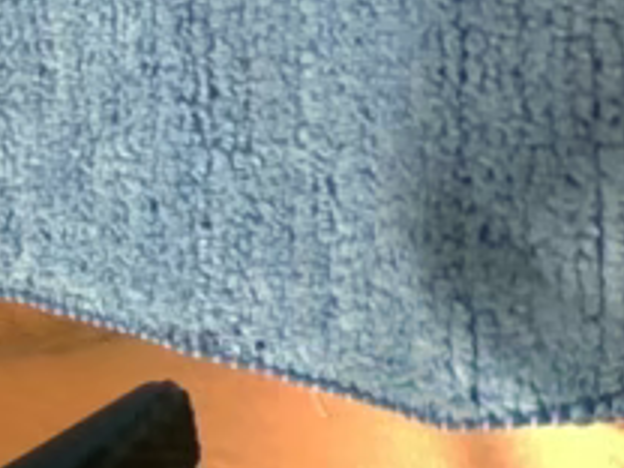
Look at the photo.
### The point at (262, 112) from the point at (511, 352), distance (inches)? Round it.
2in

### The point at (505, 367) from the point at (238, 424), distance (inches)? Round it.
2in

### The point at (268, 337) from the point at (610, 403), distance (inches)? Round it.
2in

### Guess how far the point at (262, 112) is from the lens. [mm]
141mm

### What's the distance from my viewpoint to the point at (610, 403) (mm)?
119mm

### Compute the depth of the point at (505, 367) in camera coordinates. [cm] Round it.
13cm

